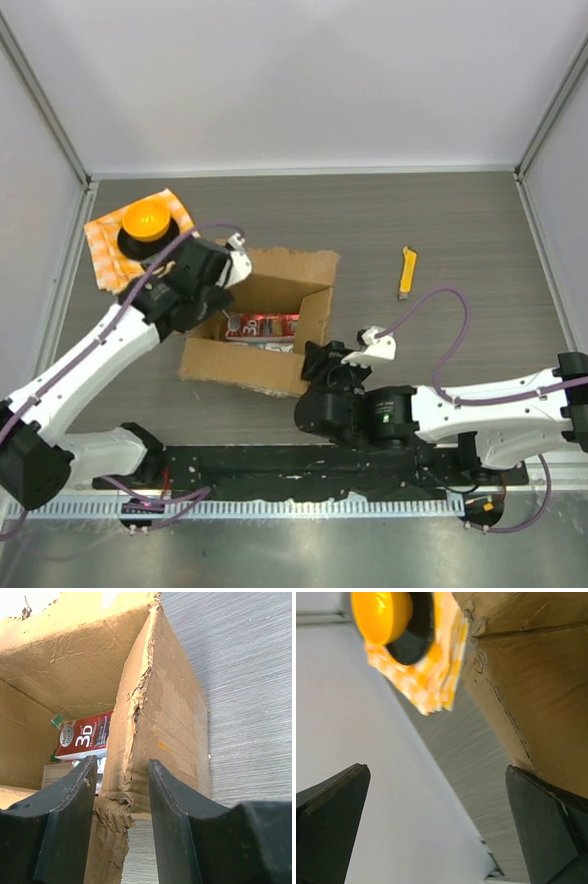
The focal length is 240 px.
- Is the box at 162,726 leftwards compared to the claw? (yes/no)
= no
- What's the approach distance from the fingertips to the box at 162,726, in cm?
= 3.6
